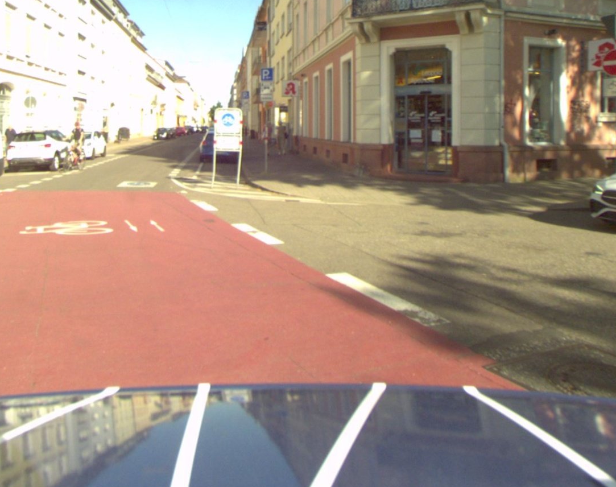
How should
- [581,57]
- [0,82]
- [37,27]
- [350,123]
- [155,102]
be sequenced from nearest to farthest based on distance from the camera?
[581,57] → [350,123] → [0,82] → [37,27] → [155,102]

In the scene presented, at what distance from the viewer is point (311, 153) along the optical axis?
75.2 feet

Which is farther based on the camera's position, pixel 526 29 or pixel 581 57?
pixel 581 57

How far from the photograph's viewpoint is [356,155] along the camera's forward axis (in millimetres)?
15138

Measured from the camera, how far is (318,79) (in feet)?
71.6

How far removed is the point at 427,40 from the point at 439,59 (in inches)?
158

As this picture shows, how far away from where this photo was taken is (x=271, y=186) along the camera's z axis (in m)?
14.2

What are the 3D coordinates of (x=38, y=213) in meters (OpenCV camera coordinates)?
(-5.27, -0.50, 9.45)

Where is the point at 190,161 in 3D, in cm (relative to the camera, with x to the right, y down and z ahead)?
(-569, -379, 2405)

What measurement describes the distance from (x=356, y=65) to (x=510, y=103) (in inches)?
154

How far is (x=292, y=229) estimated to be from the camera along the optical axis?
29.2ft

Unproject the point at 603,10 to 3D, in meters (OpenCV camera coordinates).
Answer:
(7.90, -6.38, 14.91)

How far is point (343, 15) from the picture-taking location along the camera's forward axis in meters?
16.0

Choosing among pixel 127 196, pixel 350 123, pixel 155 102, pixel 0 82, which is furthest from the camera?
pixel 155 102

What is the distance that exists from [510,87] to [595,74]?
2.79 meters

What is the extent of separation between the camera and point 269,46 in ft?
140

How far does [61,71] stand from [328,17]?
802 inches

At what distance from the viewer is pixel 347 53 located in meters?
16.0

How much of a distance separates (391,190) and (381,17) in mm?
4607

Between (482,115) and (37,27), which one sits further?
(37,27)

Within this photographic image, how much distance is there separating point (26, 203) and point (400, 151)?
11287 mm

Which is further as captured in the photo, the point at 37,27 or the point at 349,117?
the point at 37,27

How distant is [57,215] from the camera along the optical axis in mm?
9031
